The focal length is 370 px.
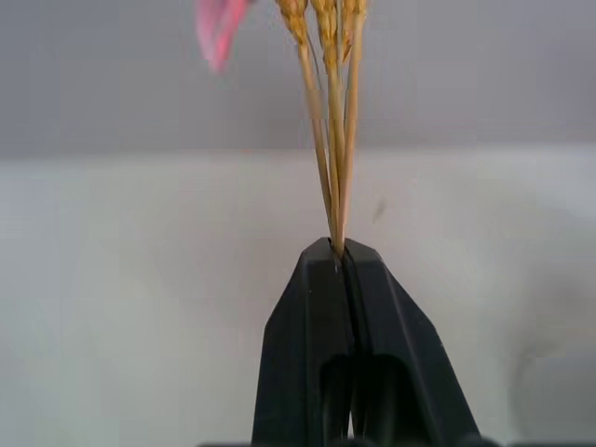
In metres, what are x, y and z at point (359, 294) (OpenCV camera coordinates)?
(0.012, 0.013, 0.069)

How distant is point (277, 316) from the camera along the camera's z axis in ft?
0.227

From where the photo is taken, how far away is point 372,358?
0.197 feet

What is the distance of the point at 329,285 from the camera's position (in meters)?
0.072

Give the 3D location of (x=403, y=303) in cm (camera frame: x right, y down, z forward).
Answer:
(2.0, 1.5, 7.0)

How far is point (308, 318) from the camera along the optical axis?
0.065 m

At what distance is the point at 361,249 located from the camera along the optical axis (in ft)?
0.275

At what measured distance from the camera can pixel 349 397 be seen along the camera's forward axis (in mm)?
65

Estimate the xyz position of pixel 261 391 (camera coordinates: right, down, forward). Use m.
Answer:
(-0.006, 0.027, 0.059)

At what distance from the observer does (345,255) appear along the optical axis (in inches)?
3.26

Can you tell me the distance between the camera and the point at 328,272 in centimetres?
7.5

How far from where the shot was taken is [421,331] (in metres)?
0.066
